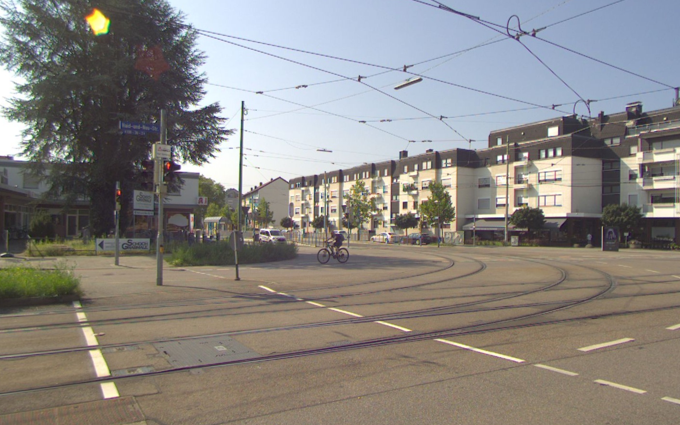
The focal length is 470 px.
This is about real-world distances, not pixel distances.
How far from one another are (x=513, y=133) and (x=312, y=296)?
6183 centimetres

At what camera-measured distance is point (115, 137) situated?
101ft

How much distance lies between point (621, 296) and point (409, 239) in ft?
134

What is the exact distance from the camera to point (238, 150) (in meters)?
38.6

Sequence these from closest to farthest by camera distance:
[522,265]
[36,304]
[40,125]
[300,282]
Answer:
[36,304], [300,282], [522,265], [40,125]

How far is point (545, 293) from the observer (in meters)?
11.8

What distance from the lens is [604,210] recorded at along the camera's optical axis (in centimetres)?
5321

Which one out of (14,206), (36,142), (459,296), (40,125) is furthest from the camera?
(14,206)

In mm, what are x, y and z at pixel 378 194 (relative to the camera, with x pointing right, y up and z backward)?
(6209, 2843, -79985)

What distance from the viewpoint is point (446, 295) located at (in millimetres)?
11241

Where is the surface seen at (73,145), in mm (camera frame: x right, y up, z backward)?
(-17472, 4224, -29815)

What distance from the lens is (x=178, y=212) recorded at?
5025cm

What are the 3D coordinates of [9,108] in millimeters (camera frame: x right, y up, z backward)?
(-19824, 5966, -26965)

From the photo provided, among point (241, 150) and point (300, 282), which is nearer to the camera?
point (300, 282)

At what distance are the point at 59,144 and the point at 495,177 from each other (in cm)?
5202

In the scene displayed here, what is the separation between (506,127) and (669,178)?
2073 centimetres

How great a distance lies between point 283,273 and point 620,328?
945 centimetres

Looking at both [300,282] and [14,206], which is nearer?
[300,282]

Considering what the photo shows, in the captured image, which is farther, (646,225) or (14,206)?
(646,225)

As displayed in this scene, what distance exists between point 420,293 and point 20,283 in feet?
28.3

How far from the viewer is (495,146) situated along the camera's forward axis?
2535 inches

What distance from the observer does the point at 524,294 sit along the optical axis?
1154 cm

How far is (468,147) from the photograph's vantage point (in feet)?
223
